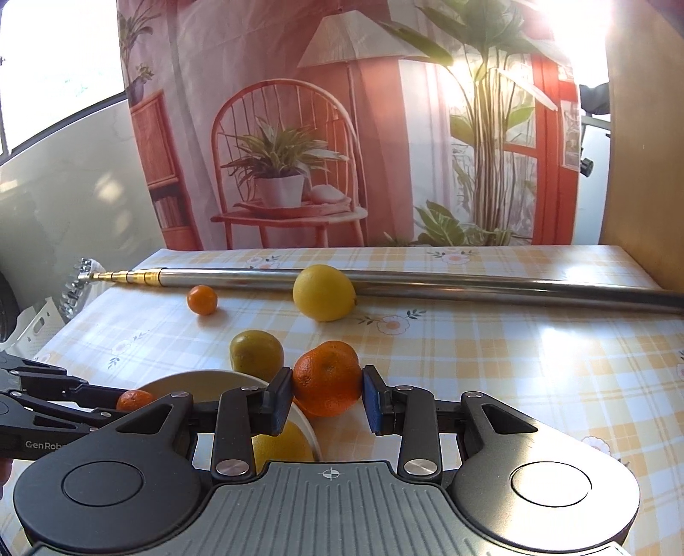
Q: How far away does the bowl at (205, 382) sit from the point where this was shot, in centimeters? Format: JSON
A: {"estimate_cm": 24}
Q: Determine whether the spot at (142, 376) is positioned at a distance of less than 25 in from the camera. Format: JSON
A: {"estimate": true}
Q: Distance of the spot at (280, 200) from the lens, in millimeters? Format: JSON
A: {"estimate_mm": 788}
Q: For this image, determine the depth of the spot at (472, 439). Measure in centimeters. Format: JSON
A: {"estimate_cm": 7}
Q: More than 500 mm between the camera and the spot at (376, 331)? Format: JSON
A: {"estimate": false}
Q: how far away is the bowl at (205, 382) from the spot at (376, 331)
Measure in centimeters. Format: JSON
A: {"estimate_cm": 16}
